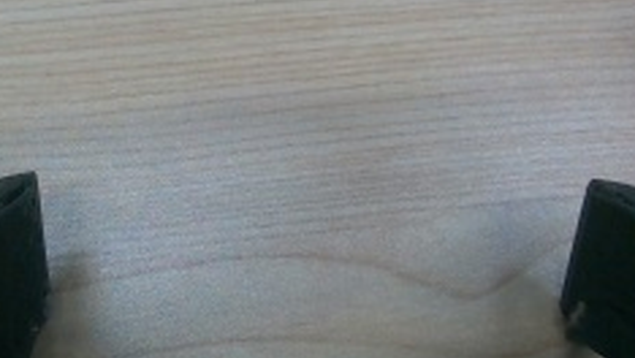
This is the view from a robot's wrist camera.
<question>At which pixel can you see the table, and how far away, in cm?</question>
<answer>[248, 25], 15.2cm</answer>
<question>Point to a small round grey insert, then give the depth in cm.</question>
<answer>I can't spot any small round grey insert.</answer>
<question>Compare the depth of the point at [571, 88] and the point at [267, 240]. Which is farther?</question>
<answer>the point at [571, 88]</answer>
